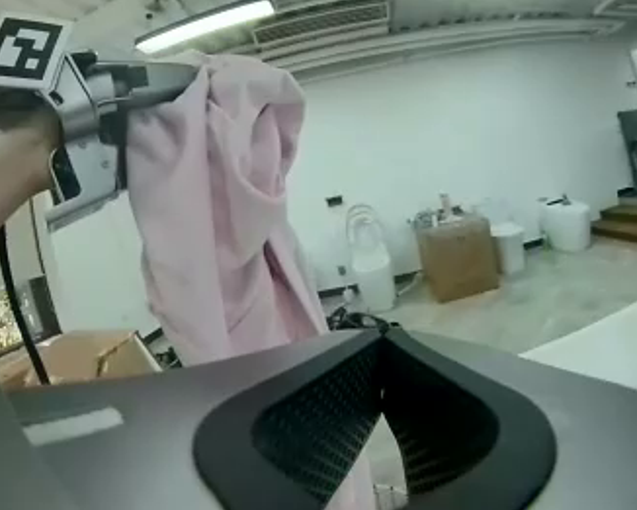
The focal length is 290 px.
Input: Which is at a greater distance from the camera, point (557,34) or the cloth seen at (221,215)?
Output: point (557,34)
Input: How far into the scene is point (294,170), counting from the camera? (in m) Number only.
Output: 3.17
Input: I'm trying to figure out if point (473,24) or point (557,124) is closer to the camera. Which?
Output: point (473,24)
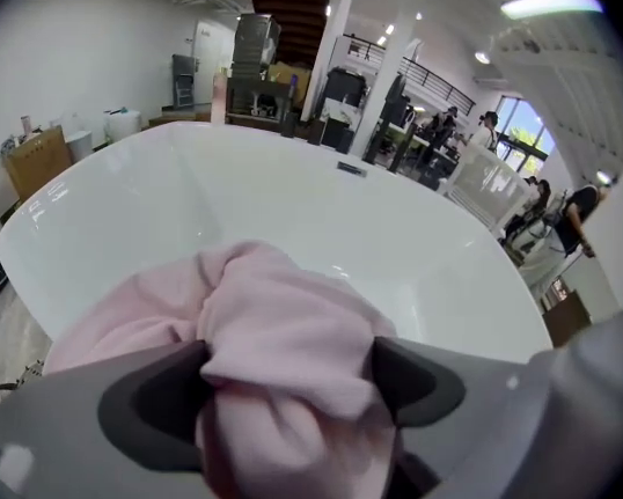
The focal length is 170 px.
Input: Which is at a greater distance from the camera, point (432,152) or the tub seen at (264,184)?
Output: point (432,152)
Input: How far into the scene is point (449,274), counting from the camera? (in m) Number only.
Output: 0.74
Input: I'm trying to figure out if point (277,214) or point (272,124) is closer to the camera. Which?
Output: point (277,214)
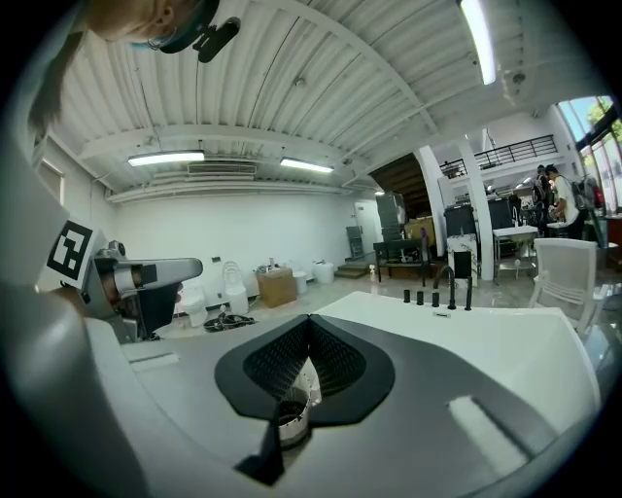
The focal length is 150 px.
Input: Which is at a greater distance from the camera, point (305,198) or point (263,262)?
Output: point (305,198)
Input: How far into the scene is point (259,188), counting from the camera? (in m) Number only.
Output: 2.99
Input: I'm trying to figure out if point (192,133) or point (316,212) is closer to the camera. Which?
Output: point (192,133)
